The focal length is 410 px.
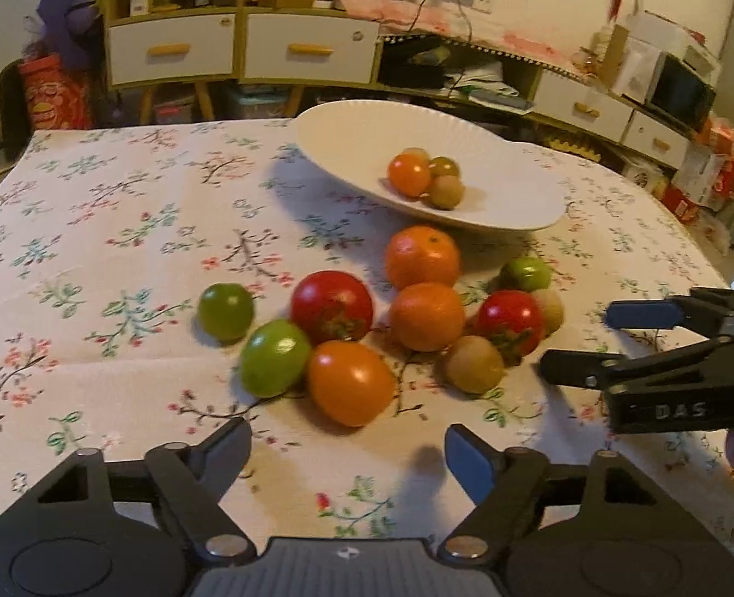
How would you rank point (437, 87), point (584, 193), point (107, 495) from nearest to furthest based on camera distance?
point (107, 495)
point (584, 193)
point (437, 87)

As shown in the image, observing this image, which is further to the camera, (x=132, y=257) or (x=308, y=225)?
(x=308, y=225)

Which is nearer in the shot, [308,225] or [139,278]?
[139,278]

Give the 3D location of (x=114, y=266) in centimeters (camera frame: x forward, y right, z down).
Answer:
(20.6, -14.8, -2.2)

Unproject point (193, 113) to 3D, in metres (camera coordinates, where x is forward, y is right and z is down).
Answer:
(1.076, -0.519, -0.579)

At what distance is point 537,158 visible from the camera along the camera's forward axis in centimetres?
44.2

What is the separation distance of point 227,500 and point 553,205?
282mm

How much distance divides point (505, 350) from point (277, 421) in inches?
4.45

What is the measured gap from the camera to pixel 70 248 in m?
0.211

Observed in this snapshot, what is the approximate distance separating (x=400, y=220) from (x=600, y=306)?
0.156 m

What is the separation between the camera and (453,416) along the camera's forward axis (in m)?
0.179

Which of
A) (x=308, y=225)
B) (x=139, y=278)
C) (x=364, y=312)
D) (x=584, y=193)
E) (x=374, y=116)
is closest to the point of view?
(x=364, y=312)

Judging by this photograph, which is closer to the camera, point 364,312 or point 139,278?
point 364,312

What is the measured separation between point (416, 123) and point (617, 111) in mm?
1361

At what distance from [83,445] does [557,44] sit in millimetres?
1791

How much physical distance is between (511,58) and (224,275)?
134.8cm

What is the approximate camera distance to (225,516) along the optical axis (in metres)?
0.065

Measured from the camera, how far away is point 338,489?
5.71 inches

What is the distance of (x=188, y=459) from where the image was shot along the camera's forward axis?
0.308ft

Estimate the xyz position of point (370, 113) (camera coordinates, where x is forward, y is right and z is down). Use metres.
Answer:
(0.343, 0.004, -0.169)

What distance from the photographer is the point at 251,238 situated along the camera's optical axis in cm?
24.4

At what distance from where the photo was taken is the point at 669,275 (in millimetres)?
312

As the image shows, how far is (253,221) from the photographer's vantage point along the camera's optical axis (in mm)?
255
